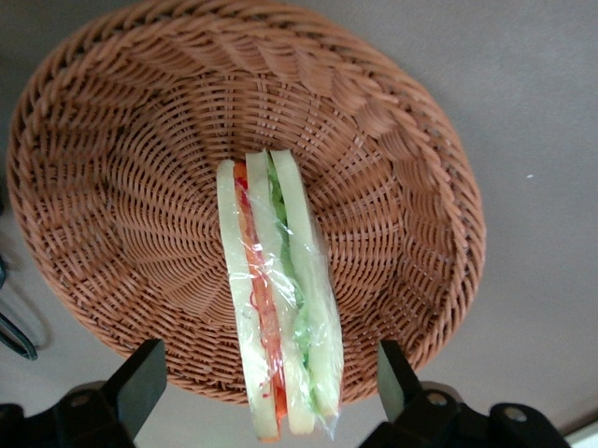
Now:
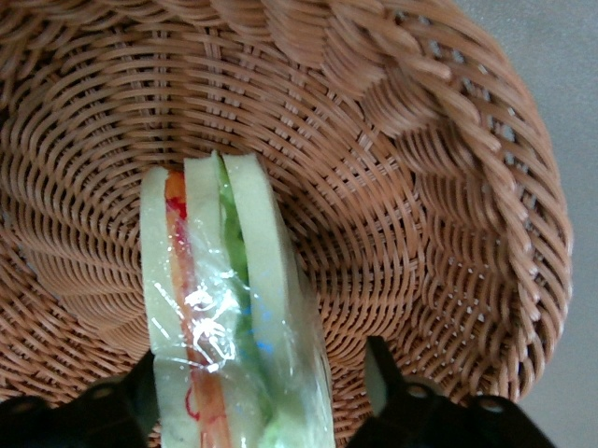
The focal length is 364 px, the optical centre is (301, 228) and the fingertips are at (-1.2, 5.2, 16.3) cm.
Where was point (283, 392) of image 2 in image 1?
[309, 290]
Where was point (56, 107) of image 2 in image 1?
[157, 124]
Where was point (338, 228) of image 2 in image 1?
[343, 200]
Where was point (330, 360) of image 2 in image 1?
[339, 305]
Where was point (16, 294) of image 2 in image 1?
[109, 260]
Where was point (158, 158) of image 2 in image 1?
[224, 155]
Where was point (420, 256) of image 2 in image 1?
[400, 221]
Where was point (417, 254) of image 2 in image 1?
[397, 219]
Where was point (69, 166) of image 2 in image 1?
[161, 163]
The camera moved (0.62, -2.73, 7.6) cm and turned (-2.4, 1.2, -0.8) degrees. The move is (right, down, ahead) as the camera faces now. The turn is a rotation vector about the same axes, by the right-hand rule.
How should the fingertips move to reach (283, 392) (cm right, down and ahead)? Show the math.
Same point in image 1: (309, 290)
Lens distortion: small
Corrected for the turn = (309, 290) rotated by (2.4, -1.2, 0.8) degrees = (301, 274)
Disparity in y = 274 − 392 = -118 px
Pixels from centre = 274 − 228 = 46 px
Depth = (focal length × move down − pixels from centre × move ahead) ÷ disparity = (364 × (-2.73) − 46 × 7.6) ÷ (-118) = (-993.72 − 349.6) ÷ (-118) = -1343.32 ÷ (-118) = 11.4 cm
Right of the camera = (x − centre x) × depth ÷ focal length = (283 − 301) × 11.4 ÷ 364 = -0.6 cm
Down from the camera = (y − centre y) × depth ÷ focal length = (392 − 228) × 11.4 ÷ 364 = 5.1 cm
Offset = (right, down, depth) − fingertips = (-0.6, 5.1, 11.4) − (-1.2, 5.2, 16.3) = (0.6, -0.1, -4.9) cm
Between the fingers? maybe
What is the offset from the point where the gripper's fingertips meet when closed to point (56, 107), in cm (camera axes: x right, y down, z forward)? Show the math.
Same point in image 1: (157, 124)
Lens distortion: small
Corrected for the turn = (157, 124) rotated by (2.4, -1.2, 0.8) degrees = (148, 104)
Disparity in x = 148 − 56 = 92 px
Pixels from centre = 148 − 301 = -153 px
Depth = (focal length × move right − pixels from centre × move ahead) ÷ disparity = (364 × 0.62 − (-153) × 7.6) ÷ 92 = (225.68 − (-1162.8)) ÷ 92 = 1388.48 ÷ 92 = 15.1 cm
Right of the camera ≈ -10.3 cm
Down from the camera ≈ -5.1 cm
Offset = (right, down, depth) − fingertips = (-10.3, -5.1, 15.1) − (-1.2, 5.2, 16.3) = (-9.1, -10.3, -1.2) cm
Between the fingers? no
